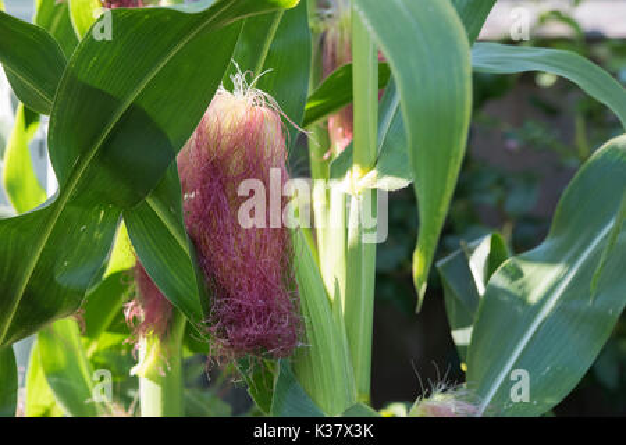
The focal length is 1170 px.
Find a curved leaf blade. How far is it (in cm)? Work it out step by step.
Position in the image: (169, 248)
Opposite edges: (152, 192), (194, 323)
Span in pixels = sqrt((194 - 152)**2 + (323 - 192)**2) = 138 px
Physical span ~ 6.9 cm
Distance from the camera = focal length * physical span / span in pixels = 1170 * 6.9 / 138 = 58.5 cm
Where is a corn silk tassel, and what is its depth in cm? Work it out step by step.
Position in the image: (223, 230)
Opposite edges: (234, 77), (256, 355)
Span in pixels = sqrt((256 - 234)**2 + (355 - 77)**2) = 279 px
Physical span ~ 13.8 cm
Distance from the camera = focal length * physical span / span in pixels = 1170 * 13.8 / 279 = 57.9 cm
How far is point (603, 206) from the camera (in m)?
0.685
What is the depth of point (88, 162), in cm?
55.4
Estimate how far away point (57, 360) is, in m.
0.718
